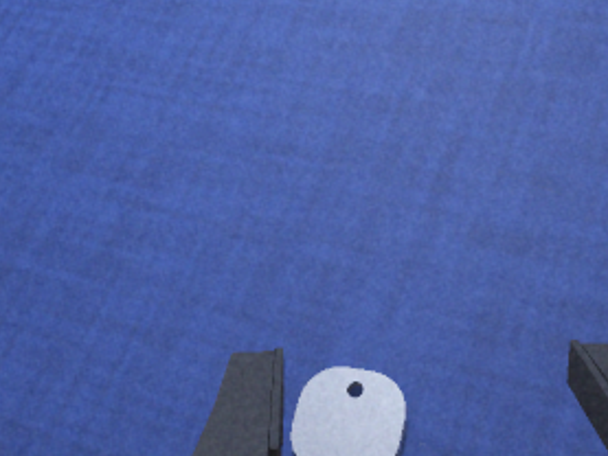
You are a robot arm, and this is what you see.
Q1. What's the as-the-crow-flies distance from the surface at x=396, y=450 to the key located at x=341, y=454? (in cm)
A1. Approximately 1.2 centimeters.

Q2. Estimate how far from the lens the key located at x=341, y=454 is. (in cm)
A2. Approximately 19.8 centimeters.

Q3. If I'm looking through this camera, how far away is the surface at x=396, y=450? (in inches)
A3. Approximately 7.7 inches.

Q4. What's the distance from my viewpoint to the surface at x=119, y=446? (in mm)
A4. Roughly 215 millimeters from the viewpoint.

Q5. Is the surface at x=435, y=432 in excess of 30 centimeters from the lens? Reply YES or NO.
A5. NO

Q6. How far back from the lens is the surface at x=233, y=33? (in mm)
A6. It's about 278 millimeters away.

